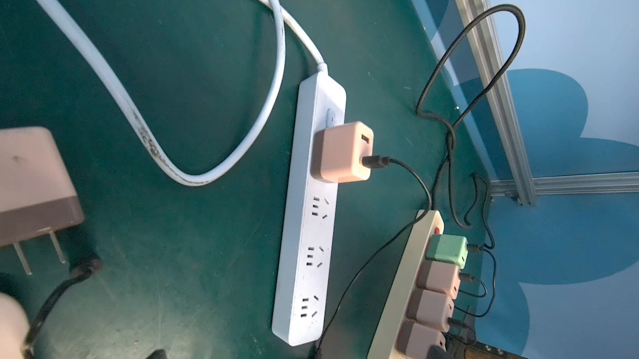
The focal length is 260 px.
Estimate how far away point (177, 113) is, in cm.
17.7
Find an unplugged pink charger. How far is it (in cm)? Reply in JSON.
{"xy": [3, 190], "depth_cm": 10.9}
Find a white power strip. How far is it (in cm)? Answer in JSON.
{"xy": [307, 254], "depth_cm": 22.8}
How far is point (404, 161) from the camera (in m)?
0.394
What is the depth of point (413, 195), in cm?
41.4
